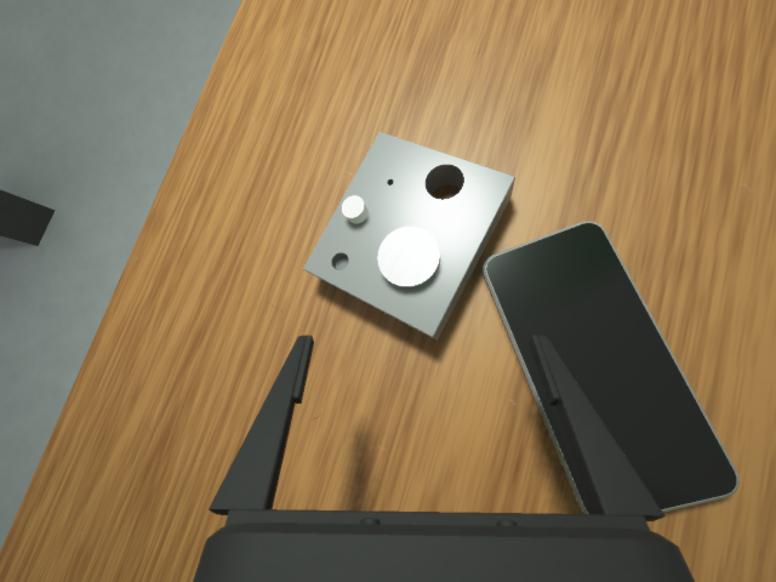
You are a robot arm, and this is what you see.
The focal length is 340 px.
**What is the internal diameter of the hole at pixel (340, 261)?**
12 millimeters

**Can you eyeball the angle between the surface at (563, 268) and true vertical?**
90 deg

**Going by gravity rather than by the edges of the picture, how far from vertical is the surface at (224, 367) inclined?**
90 deg

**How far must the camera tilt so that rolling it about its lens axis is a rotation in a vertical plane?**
71 deg

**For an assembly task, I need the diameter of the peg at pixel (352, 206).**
15 millimeters

